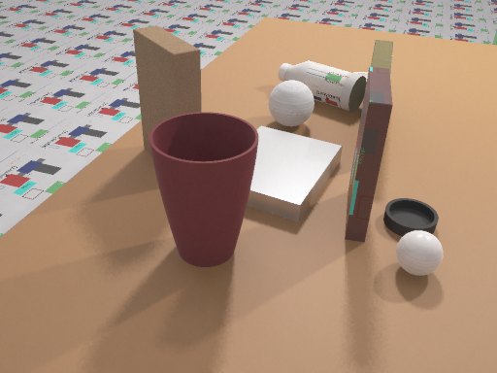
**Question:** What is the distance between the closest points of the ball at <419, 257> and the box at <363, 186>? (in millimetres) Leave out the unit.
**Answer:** 36

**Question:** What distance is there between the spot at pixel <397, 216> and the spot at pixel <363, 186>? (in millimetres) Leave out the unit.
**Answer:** 95

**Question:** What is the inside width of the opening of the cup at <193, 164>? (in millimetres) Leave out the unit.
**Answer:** 90

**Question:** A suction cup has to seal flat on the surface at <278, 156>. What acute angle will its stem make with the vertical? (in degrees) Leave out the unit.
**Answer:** 0

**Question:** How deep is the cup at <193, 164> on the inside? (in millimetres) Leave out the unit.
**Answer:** 125

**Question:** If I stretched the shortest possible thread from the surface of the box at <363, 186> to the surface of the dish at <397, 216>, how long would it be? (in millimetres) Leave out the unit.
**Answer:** 20

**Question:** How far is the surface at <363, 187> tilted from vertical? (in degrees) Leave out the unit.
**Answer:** 0

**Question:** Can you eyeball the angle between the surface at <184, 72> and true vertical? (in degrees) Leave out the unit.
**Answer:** 0

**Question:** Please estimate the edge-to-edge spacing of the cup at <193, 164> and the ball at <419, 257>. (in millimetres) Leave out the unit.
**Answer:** 150

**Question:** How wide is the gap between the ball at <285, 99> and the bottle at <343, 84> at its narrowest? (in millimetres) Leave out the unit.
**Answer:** 47

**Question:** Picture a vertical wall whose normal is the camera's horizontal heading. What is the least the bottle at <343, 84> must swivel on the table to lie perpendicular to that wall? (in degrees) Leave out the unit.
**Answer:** 53

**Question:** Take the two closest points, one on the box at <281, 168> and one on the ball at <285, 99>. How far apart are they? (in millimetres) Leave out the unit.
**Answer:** 36

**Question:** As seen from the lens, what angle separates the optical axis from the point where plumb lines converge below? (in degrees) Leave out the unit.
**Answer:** 57

